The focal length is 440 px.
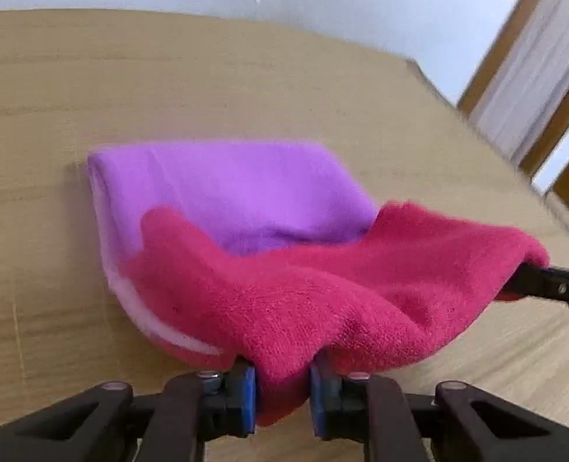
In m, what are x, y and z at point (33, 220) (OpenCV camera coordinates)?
(-0.199, -0.009, 0.305)

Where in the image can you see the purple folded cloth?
[238,193]

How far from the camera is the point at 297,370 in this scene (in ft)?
0.41

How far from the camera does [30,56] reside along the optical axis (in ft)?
1.55

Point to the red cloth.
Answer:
(314,298)

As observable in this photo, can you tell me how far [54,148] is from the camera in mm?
370

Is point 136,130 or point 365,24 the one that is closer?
point 136,130

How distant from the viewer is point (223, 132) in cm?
49.3

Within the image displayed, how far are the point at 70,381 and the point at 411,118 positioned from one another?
667mm

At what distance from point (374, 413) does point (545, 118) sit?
201.2 centimetres

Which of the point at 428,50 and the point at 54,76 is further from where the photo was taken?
the point at 428,50

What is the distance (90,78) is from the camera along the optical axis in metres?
0.48

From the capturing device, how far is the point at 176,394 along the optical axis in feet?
0.29

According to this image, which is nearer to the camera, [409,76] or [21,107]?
[21,107]

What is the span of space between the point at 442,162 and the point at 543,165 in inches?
60.15

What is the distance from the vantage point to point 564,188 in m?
2.41

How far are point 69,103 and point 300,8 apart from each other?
566 mm

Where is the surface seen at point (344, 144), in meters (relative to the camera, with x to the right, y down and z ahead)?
(0.080, -0.114, 0.568)

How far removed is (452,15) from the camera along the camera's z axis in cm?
98.4
